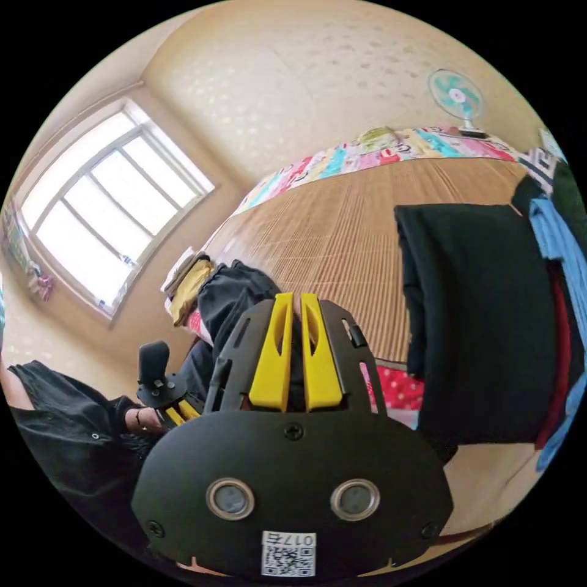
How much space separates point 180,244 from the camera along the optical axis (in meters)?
1.423

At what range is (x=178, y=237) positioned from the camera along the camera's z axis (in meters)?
1.403

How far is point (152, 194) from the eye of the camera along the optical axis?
1261 mm

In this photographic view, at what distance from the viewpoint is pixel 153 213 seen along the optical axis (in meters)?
1.315

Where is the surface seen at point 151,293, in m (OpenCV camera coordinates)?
(-1.301, -0.059, 1.278)

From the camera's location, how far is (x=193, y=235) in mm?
1503

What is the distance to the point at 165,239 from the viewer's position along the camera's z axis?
1321 mm

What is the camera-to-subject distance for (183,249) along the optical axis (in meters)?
1.447

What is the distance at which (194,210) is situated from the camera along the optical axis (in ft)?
4.825

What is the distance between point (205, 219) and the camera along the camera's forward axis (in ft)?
5.150
